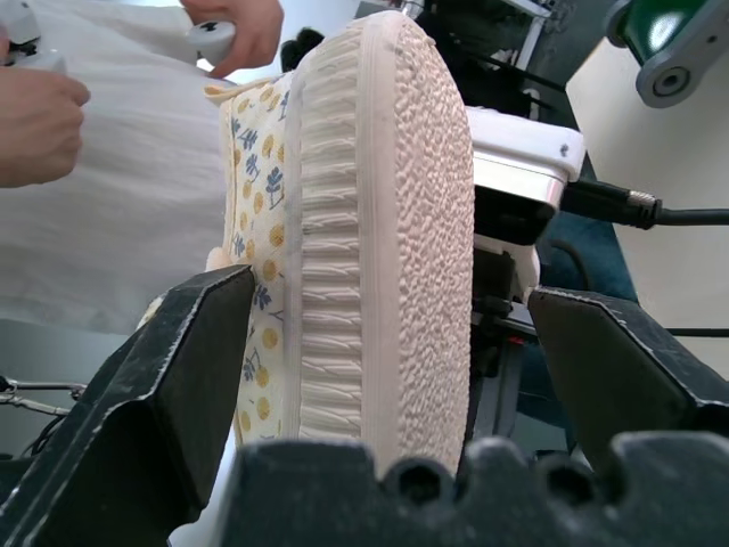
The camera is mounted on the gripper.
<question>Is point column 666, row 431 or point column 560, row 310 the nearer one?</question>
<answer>Point column 666, row 431.</answer>
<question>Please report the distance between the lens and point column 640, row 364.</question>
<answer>6.7 centimeters.</answer>
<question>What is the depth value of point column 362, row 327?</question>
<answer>8.9 centimeters.</answer>
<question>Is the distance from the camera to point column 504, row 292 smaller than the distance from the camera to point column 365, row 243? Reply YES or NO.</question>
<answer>NO.</answer>
